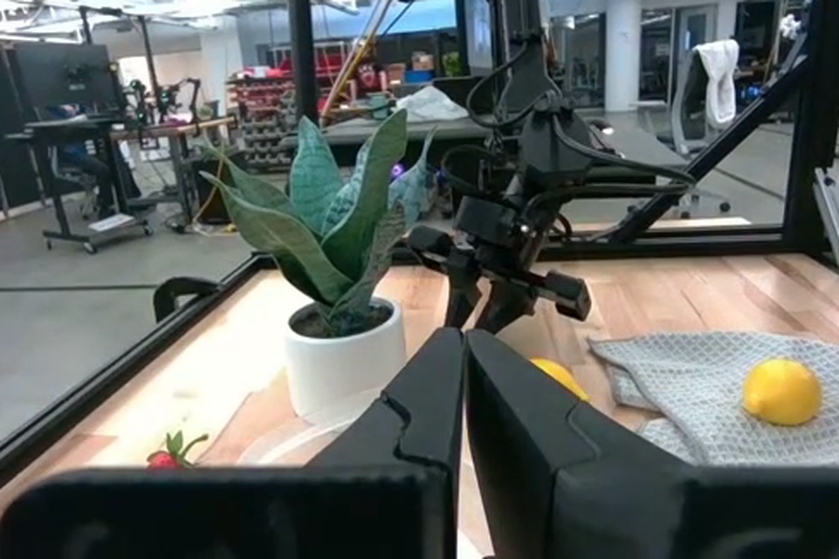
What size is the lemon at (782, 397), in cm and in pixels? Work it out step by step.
Actual size ≈ 4.2 cm
Endpoints: (782, 358), (782, 423)
Size in the image = 423 − 358 = 65 px
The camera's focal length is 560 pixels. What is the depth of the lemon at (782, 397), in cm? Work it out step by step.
Depth = focal length × actual size ÷ size in the image = 560 × 4.2 ÷ 65 = 36.2 cm
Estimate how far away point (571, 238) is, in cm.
73.5
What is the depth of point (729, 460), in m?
0.33
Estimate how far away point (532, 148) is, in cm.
45.1
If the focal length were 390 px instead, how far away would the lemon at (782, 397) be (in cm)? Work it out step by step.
Depth = focal length × actual size ÷ size in the image = 390 × 4.2 ÷ 65 = 25.2 cm
